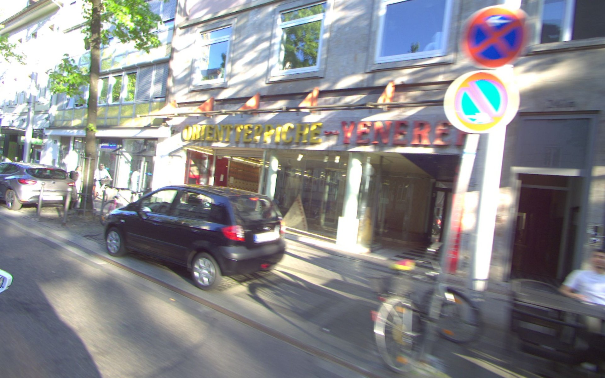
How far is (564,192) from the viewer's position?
9.31 metres

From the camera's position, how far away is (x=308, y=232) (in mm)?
10789

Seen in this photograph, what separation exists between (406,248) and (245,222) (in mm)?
7934

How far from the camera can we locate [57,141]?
63.7 ft

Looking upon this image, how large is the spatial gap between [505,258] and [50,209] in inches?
536

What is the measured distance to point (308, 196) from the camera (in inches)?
879

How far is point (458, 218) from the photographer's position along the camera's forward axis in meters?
7.26

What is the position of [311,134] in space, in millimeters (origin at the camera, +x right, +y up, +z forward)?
(232, 1846, 9412)

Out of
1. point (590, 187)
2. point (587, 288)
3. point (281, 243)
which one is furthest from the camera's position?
point (590, 187)

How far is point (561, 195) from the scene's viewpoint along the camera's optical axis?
9.78m

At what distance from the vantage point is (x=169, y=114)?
13.0 m

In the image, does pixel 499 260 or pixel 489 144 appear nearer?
pixel 489 144

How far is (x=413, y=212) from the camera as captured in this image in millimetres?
13420

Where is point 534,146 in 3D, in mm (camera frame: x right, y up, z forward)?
(4941, 1049, 6664)

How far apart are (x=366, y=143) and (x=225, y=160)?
842 cm

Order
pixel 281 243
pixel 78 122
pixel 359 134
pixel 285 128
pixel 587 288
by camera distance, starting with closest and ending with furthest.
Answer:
pixel 587 288, pixel 281 243, pixel 359 134, pixel 285 128, pixel 78 122

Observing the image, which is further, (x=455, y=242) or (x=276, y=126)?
(x=276, y=126)

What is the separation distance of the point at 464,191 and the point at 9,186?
12932 millimetres

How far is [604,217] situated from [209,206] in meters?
7.28

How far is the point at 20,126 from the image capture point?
22.8m

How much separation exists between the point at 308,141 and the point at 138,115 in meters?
9.61

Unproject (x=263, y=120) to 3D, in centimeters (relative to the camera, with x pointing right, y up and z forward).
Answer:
(-138, 251, 1058)

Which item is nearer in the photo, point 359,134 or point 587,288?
point 587,288
